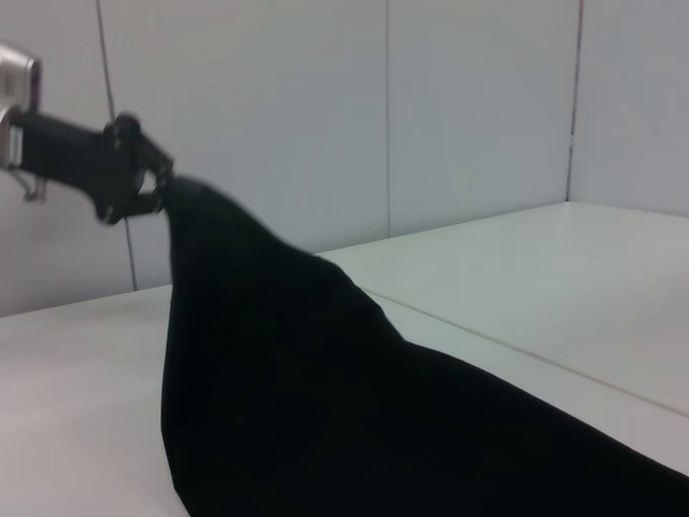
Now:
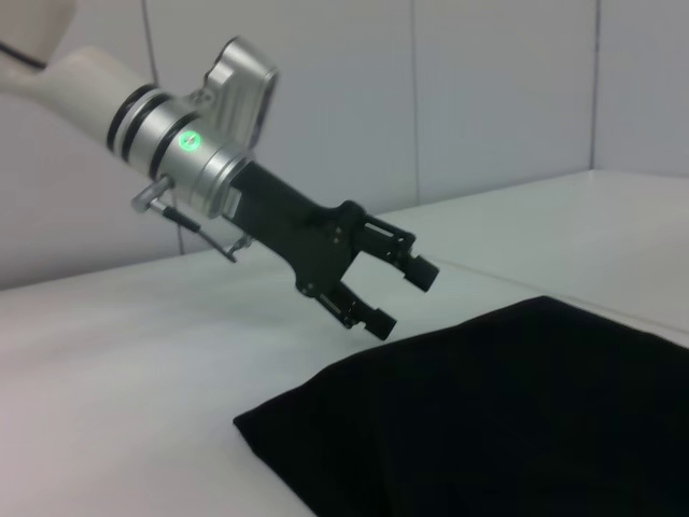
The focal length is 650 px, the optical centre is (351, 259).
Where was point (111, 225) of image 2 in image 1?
[58, 258]
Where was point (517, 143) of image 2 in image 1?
[491, 174]
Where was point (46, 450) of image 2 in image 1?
out of view
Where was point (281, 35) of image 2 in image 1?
[245, 61]
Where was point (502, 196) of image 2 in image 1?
[474, 228]
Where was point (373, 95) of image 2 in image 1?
[341, 124]
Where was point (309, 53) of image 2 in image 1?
[275, 80]
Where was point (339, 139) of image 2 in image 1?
[306, 169]
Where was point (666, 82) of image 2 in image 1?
[643, 116]
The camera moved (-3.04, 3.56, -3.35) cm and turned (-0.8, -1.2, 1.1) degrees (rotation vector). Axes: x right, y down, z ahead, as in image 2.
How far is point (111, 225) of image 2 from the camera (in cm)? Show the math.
Same point in image 1: (58, 258)
Lens distortion: small
With the camera's turn undone = (58, 258) rotated by (0.8, 1.2, -1.1) degrees = (74, 254)
Parallax in x = 74 - 111 = -37 px
Pixels from centre = 74 - 351 = -277 px
Depth = (focal length × move right - pixels from centre × move ahead) / parallax = (650 × (-3.04) - (-277) × (-3.35)) / (-37) = (-1976 - 927.95) / (-37) = -2903.95 / (-37) = 78.5 cm
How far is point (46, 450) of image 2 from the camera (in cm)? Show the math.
Same point in image 1: out of view, so can't triangulate
Depth by eye ≈ 39.6 cm
